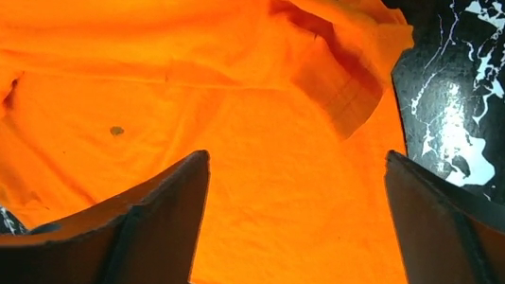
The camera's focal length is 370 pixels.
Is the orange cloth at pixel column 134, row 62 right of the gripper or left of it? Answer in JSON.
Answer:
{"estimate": "left"}
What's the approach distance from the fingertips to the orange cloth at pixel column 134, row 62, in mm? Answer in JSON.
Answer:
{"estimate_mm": 133}
